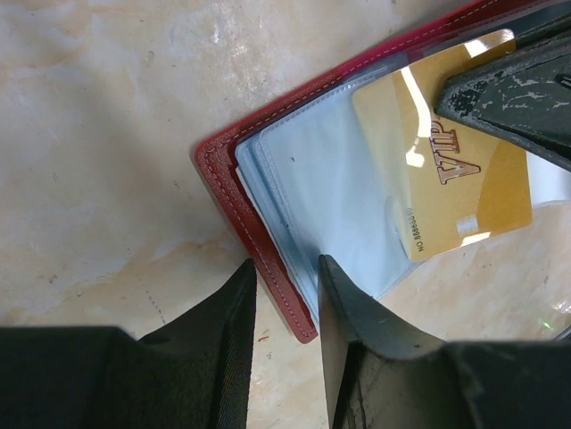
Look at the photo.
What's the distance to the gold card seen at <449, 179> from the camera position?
~6.0 in
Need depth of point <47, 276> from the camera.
~4.7 in
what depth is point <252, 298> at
~4.6 in
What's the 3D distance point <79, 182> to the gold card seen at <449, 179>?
~5.2 in
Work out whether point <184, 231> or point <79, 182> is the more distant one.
Point <184, 231>
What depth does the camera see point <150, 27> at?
~4.2 in
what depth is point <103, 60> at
~4.1 in
